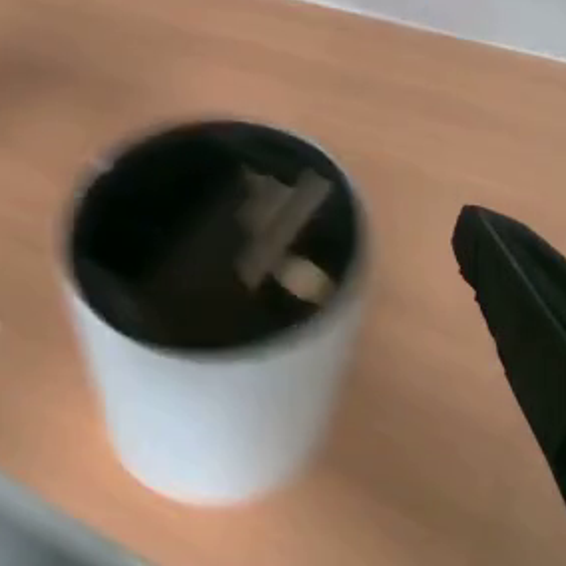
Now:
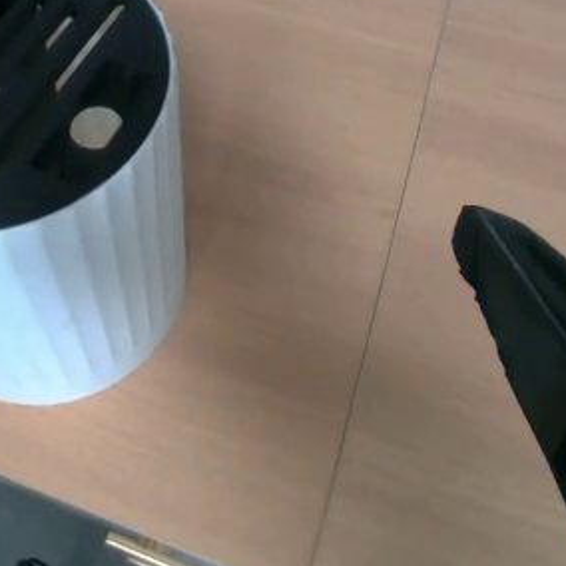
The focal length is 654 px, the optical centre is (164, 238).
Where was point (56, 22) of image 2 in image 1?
[267, 188]
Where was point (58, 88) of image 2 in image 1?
[272, 237]
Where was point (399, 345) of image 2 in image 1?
[539, 494]
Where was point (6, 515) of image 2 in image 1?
out of view
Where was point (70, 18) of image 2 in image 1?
[278, 185]
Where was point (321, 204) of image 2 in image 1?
[461, 345]
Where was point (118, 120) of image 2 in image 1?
[319, 275]
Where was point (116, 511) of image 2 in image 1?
out of view
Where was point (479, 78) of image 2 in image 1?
out of view
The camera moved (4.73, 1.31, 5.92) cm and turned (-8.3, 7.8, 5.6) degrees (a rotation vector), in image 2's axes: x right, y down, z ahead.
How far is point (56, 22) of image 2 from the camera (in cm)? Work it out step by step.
Match in image 1: (267, 188)
Lens distortion: small
Without the rotation = (267, 188) rotated by (8.3, -7.8, -5.6) degrees = (168, 86)
Shift in x = 168 - 56 = 112 px
Pixels from centre = 168 - 164 = 4 px
Depth = (focal length · move right - pixels from centre · move ahead) / shift = (654 · 4.73 - 4 · 5.92) / 112 = (3093.42 - 23.68) / 112 = 3069.74 / 112 = 27.4 cm
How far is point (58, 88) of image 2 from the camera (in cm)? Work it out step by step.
Match in image 1: (272, 237)
Lens distortion: small
Without the rotation = (272, 237) rotated by (8.3, -7.8, -5.6) degrees = (177, 136)
Shift in x = 177 - 58 = 119 px
Pixels from centre = 177 - 164 = 13 px
Depth = (focal length · move right - pixels from centre · move ahead) / shift = (654 · 4.73 - 13 · 5.92) / 119 = (3093.42 - 76.96) / 119 = 3016.46 / 119 = 25.3 cm
